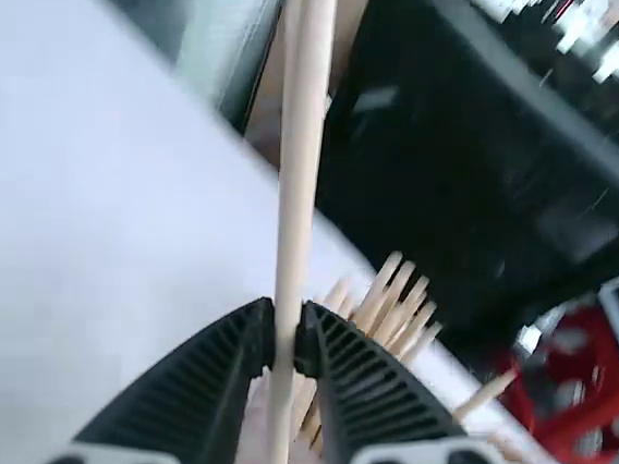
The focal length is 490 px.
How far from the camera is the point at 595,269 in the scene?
54.2cm

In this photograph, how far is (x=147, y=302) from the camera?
1.223 feet

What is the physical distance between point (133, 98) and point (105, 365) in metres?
0.27

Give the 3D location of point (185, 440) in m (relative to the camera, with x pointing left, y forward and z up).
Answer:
(0.021, 0.084, -0.036)

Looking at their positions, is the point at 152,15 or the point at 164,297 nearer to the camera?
the point at 164,297

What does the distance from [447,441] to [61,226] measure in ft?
1.21

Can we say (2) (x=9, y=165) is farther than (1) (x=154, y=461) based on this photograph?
Yes

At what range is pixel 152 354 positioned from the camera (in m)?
0.35

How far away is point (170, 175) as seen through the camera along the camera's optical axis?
17.86 inches

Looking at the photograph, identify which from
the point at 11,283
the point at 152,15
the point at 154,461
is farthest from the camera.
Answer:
the point at 152,15

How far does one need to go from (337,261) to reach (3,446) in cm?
30.1

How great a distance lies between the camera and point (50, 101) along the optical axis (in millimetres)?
442

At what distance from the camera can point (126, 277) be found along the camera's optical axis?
0.38 metres

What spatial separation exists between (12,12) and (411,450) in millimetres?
574

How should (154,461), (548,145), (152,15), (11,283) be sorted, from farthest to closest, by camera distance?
(152,15), (548,145), (11,283), (154,461)

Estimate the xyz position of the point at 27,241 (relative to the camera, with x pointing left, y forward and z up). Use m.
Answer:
(0.205, 0.359, -0.007)

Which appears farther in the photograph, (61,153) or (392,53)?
(392,53)

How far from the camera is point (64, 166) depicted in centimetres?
41.0

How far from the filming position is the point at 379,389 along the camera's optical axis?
0.320ft

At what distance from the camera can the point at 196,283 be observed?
400 millimetres

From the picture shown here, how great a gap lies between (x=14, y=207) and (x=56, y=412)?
6.27 inches

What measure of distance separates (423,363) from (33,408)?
12.35 inches

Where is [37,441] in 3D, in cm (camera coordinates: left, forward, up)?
(16.1, 29.1, -12.5)
